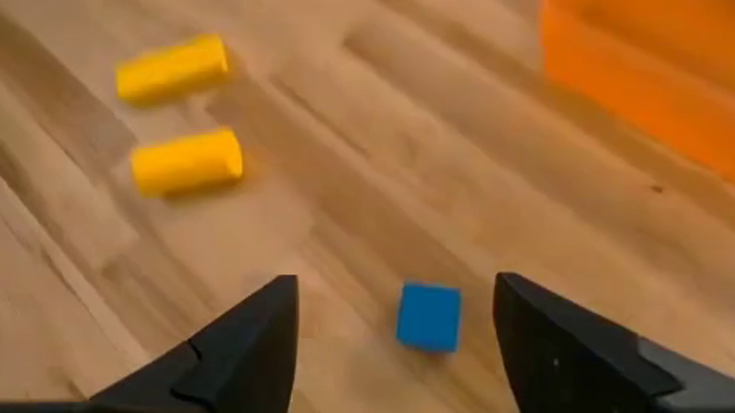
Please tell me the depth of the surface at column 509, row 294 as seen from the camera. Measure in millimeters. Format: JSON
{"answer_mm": 99}
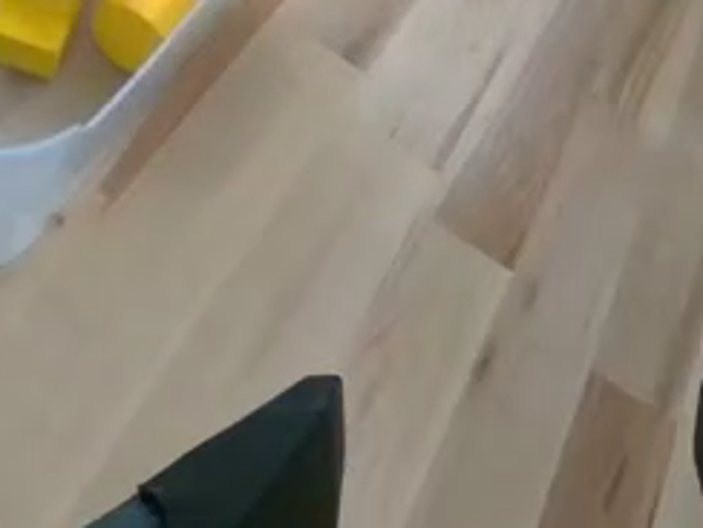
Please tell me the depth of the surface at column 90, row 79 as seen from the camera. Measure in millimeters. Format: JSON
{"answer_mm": 332}
